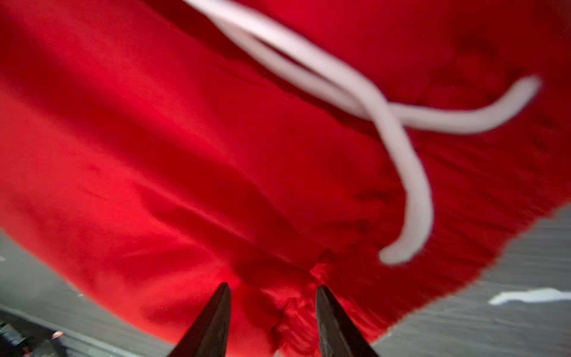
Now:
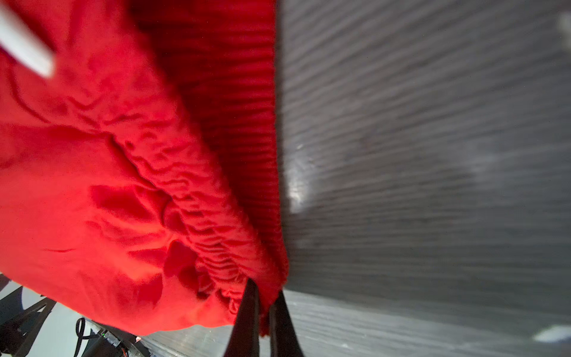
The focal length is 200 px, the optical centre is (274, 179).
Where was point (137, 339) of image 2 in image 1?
[56, 335]
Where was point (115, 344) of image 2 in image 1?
[16, 341]
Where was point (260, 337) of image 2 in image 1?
moved
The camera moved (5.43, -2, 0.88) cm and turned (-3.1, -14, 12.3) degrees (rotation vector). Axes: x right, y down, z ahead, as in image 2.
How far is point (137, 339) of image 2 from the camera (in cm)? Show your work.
Match in image 1: (56, 335)
Lens distortion: small, but non-square pixels can throw off triangulation
Depth: about 36.9 cm
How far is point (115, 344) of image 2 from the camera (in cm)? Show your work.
Match in image 1: (16, 341)
Lens distortion: small, but non-square pixels can throw off triangulation
Depth: about 39.2 cm
